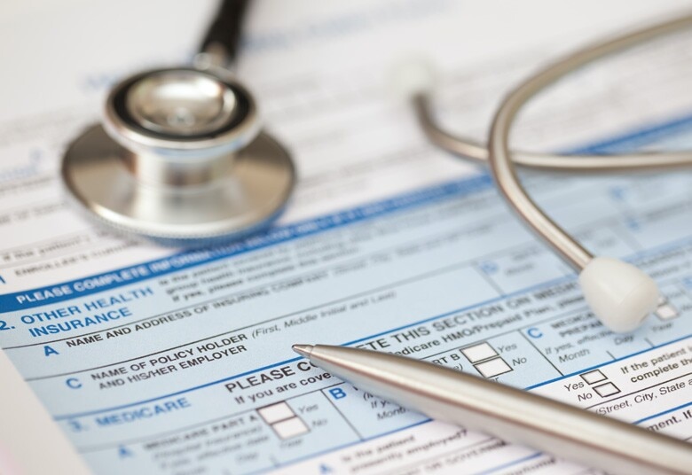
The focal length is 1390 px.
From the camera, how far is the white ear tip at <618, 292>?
Estimated at 9.1 inches.

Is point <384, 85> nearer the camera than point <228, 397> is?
no

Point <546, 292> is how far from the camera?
Close to 9.7 inches.

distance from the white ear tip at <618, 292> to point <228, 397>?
roughly 2.6 inches

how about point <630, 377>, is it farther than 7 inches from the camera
yes

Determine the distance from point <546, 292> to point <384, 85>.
It comes to 2.8 inches.

